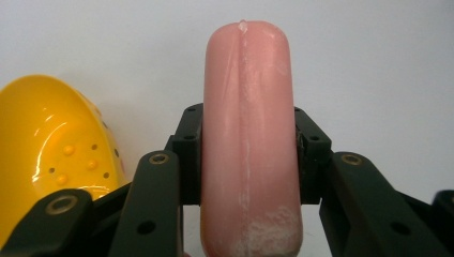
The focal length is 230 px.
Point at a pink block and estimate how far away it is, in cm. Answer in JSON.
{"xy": [251, 207], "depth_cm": 7.3}
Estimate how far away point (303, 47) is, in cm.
23.9
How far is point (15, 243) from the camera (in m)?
0.048
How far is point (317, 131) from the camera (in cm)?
8.5
